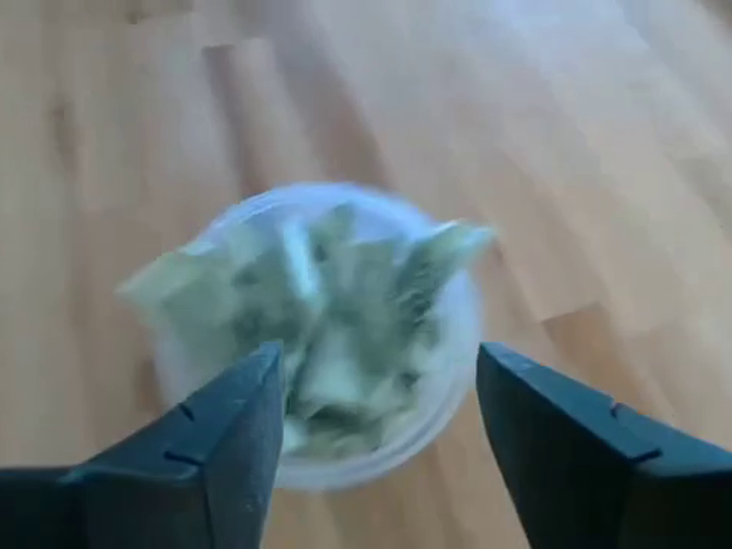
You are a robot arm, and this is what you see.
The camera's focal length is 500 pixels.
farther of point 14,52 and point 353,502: point 14,52
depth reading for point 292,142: 298 millimeters
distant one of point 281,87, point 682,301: point 281,87
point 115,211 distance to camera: 268 millimeters
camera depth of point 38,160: 279 millimeters
